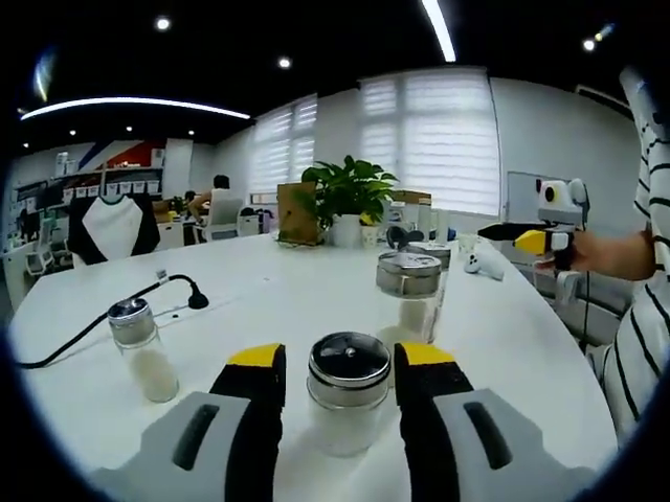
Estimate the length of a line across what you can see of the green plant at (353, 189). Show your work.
Physical size ≈ 35.3 cm
Opposite edges: (297, 197), (392, 185)
Size in pixels = √((392 − 297)² + (197 − 185)²) = 96 px
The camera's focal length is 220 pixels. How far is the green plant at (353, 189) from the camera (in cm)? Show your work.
Depth = focal length × physical size / size in pixels = 220 × 35.3 / 96 = 80.9 cm
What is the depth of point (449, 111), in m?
1.891
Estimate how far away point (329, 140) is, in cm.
277.8
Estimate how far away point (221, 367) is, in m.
0.181
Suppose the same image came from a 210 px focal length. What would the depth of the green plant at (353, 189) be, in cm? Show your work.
Depth = focal length × physical size / size in pixels = 210 × 35.3 / 96 = 77.2 cm
